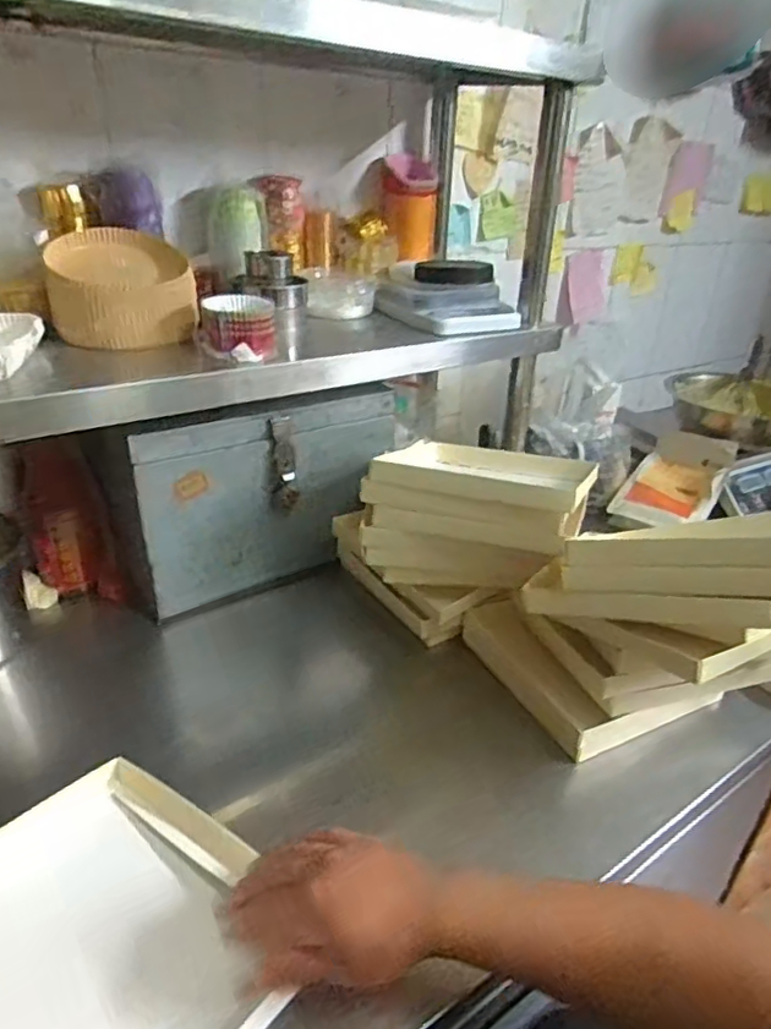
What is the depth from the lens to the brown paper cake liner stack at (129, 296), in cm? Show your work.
Edge pixels: (44, 288), (197, 288)
True size across the line of sight ≈ 17.0 cm
Size in the image = 197 - 44 = 153 px
Focal length ≈ 700 px
Distance = focal length · true size / size in the image = 700 · 17.0 / 153 = 77.8 cm
